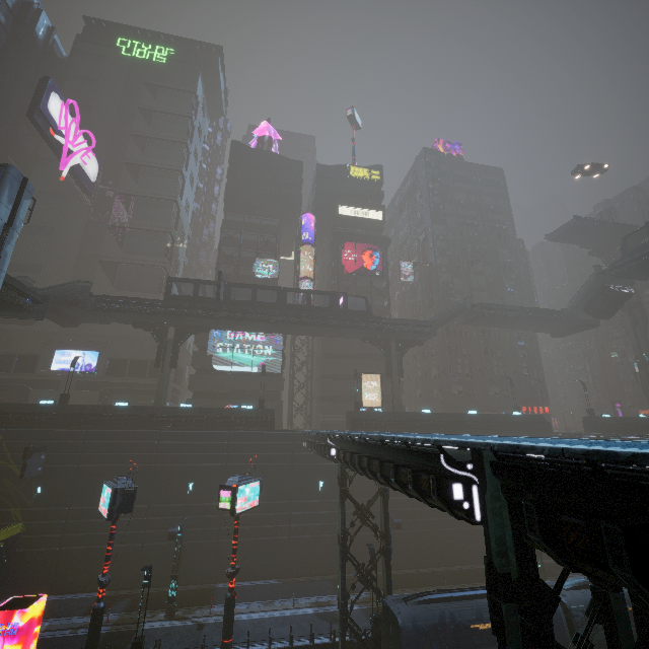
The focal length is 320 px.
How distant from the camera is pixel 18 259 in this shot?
45500 mm

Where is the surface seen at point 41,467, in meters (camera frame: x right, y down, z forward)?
(-22.89, 11.59, 26.20)

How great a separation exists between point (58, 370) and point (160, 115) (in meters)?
46.5

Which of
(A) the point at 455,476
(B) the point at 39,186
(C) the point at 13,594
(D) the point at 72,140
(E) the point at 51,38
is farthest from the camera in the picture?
(E) the point at 51,38

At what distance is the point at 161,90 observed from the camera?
59.5m

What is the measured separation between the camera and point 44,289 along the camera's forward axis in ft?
83.4

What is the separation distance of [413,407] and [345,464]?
4286cm

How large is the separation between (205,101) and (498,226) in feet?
209

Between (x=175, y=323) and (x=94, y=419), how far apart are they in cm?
1166

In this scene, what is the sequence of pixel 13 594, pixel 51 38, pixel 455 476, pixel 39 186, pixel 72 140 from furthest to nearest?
1. pixel 51 38
2. pixel 39 186
3. pixel 72 140
4. pixel 13 594
5. pixel 455 476

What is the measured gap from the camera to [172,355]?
3478 centimetres

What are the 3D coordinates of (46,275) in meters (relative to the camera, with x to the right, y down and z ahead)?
(-39.11, -6.91, 45.59)

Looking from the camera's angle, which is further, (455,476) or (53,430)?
(53,430)

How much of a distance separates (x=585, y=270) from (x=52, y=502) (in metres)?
103

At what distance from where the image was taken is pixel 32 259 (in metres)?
45.9

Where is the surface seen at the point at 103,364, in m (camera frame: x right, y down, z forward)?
(-29.63, 5.38, 43.59)

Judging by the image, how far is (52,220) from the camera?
4803cm

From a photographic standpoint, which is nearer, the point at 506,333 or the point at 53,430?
the point at 53,430

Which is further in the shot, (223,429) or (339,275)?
(339,275)

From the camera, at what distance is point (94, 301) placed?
32.1 m

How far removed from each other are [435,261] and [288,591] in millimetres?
46622

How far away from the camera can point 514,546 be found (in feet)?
20.4

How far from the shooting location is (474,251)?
5509 cm
